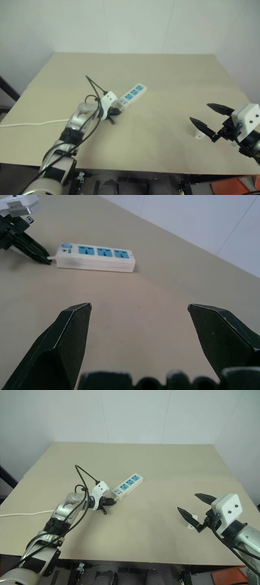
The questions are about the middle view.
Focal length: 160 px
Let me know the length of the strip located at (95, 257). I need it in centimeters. 16.8 cm
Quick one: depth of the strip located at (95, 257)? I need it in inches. 13.5 in
